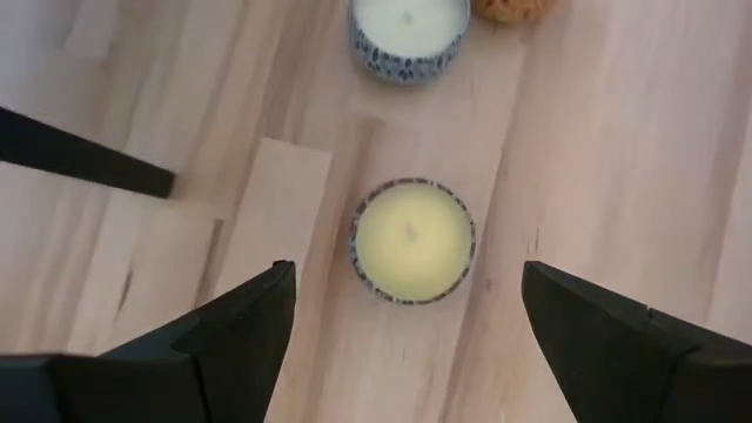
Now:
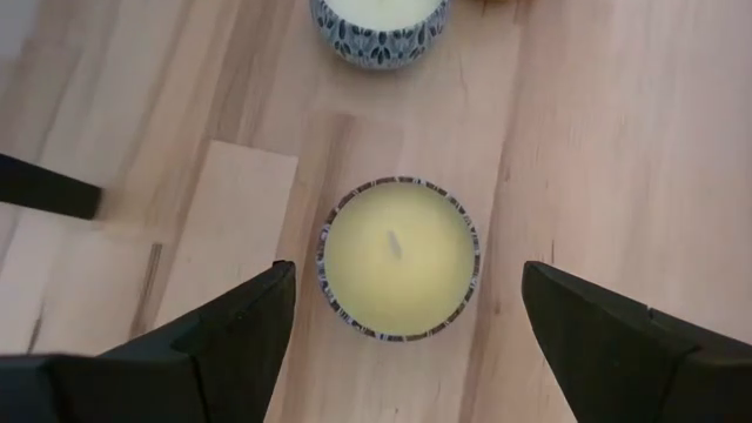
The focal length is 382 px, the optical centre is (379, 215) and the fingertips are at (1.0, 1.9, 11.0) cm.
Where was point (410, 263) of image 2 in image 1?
[421, 247]
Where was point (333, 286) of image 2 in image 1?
[361, 262]
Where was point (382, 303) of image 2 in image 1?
[397, 276]
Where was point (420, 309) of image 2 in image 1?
[426, 282]
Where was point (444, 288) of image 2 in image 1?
[446, 267]
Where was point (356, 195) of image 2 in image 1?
[382, 192]
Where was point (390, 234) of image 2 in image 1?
[407, 225]
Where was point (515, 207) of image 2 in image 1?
[508, 202]
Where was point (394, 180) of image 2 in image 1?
[412, 181]
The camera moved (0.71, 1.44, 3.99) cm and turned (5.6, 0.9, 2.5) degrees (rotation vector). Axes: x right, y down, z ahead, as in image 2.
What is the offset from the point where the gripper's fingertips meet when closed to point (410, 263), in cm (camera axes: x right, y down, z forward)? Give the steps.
Match in image 1: (421, 247)
Lens distortion: small
Corrected for the turn = (421, 247) rotated by (-5.6, -0.9, -2.5) degrees = (418, 283)
Shift in y = 283 - 263 = 20 px
Pixels from centre = 283 - 215 = 68 px
Depth = (focal length · move down - pixels from centre · move ahead) / shift = (382 · 1.44 - 68 · 3.99) / 20 = (550.08 - 271.32) / 20 = 278.76 / 20 = 13.9 cm
Right of the camera = (x - centre x) · depth / focal length = (410 - 379) · 13.9 / 382 = 1.1 cm
Down from the camera = (y - centre y) · depth / focal length = (263 - 215) · 13.9 / 382 = 1.7 cm
Offset = (right, down, depth) - fingertips = (1.1, 1.7, 13.9) - (1.0, 1.9, 11.0) = (0.1, -0.2, 2.9) cm
If I closed now, would that point be between the fingertips? no
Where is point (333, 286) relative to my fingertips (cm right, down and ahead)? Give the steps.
Match in image 1: (361, 262)
Lens distortion: small
Corrected for the turn = (361, 262) rotated by (-5.6, -0.9, -2.5) degrees = (358, 301)
Shift in x = 358 - 333 = 25 px
Pixels from centre = 358 - 379 = -21 px
Depth = (focal length · move right - pixels from centre · move ahead) / shift = (382 · 0.71 - (-21) · 3.99) / 25 = (271.22 - (-83.79)) / 25 = 355.01 / 25 = 14.2 cm
Right of the camera = (x - centre x) · depth / focal length = (333 - 379) · 14.2 / 382 = -1.7 cm
Down from the camera = (y - centre y) · depth / focal length = (286 - 215) · 14.2 / 382 = 2.6 cm
Offset = (right, down, depth) - fingertips = (-1.7, 2.6, 14.2) - (1.0, 1.9, 11.0) = (-2.7, 0.7, 3.2) cm
If I closed now, would that point be between the fingertips? no
